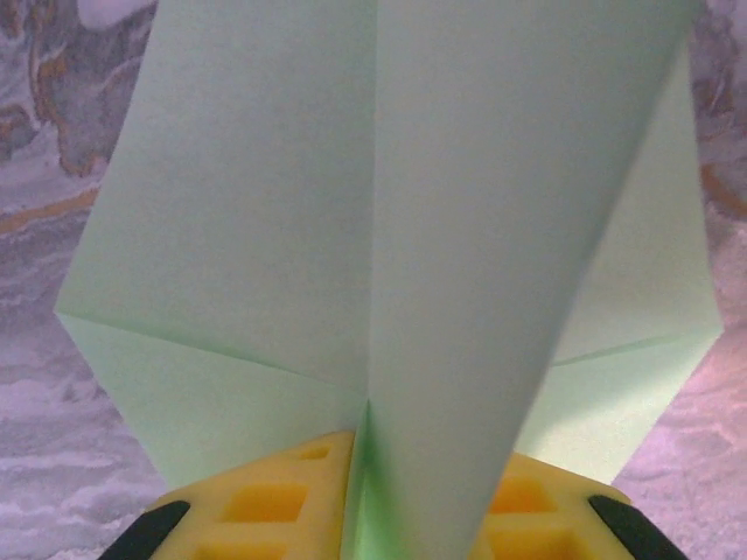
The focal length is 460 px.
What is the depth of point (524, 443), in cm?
9.5
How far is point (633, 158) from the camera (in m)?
0.09
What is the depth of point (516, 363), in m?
0.09
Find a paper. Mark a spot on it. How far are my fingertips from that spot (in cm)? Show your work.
Where the fingertips would meet: pixel (385, 452), depth ≈ 9.3 cm
Paper: pixel (294, 257), depth ≈ 8.3 cm
Ahead = object depth − fingertip depth = 8.3 − 9.3 = -1.0 cm
Right of the fingertips ≈ -1.7 cm
Down from the fingertips ≈ -3.9 cm
Total distance = √(ahead² + right² + down²) = √((-1.0)² + (-1.7)² + (-3.9)²) = 4.4 cm
